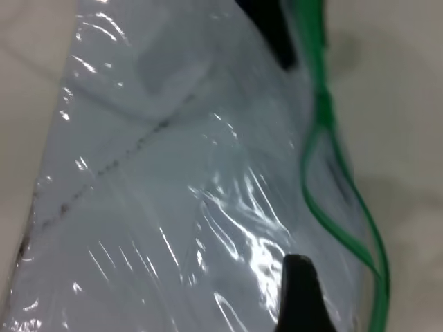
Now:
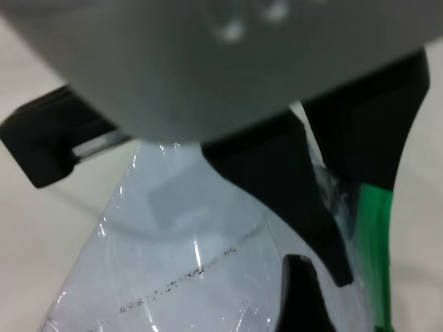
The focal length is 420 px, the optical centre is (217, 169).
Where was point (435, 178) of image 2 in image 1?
out of view
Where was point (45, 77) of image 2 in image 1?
out of view
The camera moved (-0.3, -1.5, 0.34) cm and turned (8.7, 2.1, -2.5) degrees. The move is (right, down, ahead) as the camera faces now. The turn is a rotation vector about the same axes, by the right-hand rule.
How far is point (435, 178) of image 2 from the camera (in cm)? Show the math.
Match in image 1: out of view, so can't triangulate
Depth by eye ~ 27.9 cm
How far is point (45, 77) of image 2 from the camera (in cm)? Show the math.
Match in image 1: out of view, so can't triangulate
Depth by eye ~ 30.7 cm
